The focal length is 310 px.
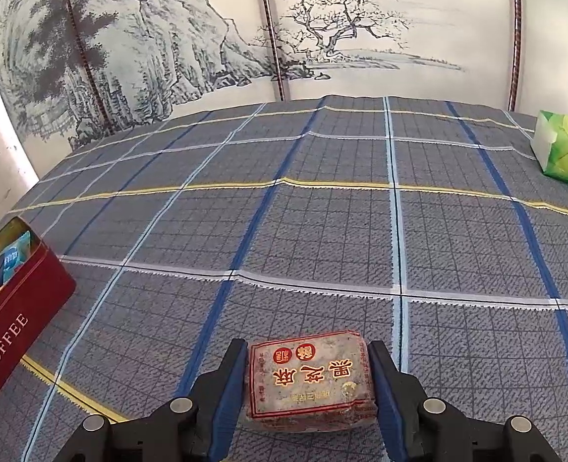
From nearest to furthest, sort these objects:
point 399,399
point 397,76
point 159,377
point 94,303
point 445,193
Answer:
point 399,399, point 159,377, point 94,303, point 445,193, point 397,76

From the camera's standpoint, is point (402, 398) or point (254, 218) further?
point (254, 218)

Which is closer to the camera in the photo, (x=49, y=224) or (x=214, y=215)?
(x=214, y=215)

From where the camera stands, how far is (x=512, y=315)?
12.7 centimetres

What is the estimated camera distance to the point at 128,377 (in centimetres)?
14.1

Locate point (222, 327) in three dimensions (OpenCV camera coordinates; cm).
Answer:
(-3.4, 5.2, 15.9)

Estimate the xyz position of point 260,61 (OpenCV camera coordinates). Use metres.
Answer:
(-0.056, -0.365, 0.582)

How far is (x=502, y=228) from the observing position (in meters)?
0.18

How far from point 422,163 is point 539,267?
0.495 feet

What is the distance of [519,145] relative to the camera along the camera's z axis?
11.06 inches

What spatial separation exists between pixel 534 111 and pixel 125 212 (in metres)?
0.74

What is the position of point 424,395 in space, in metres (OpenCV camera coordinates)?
(0.041, 0.047, 0.072)

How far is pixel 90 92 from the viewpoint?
2.145ft

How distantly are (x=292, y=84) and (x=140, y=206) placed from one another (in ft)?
1.48

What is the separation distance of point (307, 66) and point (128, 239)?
50.5 centimetres

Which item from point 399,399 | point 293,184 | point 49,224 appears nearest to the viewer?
point 399,399

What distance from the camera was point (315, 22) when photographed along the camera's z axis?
1.645 ft

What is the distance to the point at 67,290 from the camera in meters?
0.20

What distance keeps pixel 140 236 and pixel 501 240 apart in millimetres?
286

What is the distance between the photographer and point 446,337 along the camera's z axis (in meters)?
0.13

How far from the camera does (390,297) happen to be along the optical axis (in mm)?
155

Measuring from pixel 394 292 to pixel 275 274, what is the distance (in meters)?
0.07

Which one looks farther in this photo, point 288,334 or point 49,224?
point 49,224
